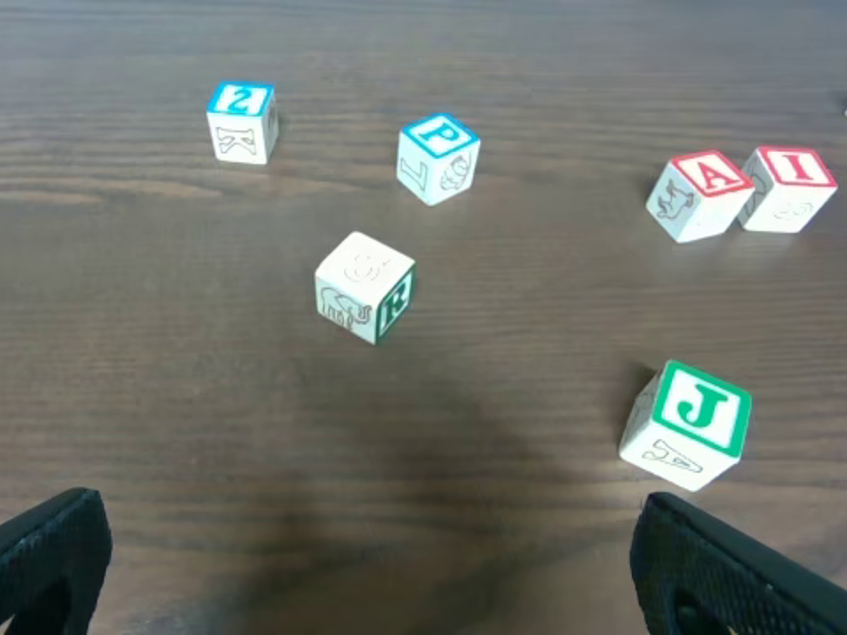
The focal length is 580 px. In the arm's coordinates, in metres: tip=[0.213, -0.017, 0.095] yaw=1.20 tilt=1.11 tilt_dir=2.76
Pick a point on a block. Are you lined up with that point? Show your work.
Block: at (367, 274)
Going straight down, the gripper lands at: (352, 630)
Offset right in the picture ≈ 0.002 m
Offset up in the picture ≈ 0.122 m
Picture right, in the arm's axes = (cos(yaw), sin(yaw)) = (cos(1.20), sin(1.20)) = (0.362, 0.932)
Picture up, in the arm's axes = (-sin(yaw), cos(yaw)) = (-0.932, 0.362)
Move = offset right * picture right + offset up * picture up = 0.002 * (0.362, 0.932) + 0.122 * (-0.932, 0.362) = (-0.113, 0.046) m
New position = tip + move = (0.213, -0.017) + (-0.113, 0.046) = (0.100, 0.029) m
Length of the move = sqrt((-0.113)^2 + 0.046^2) = 0.122 m
Lined up (within 0.02 m)? 0.122 >= 0.02, so no
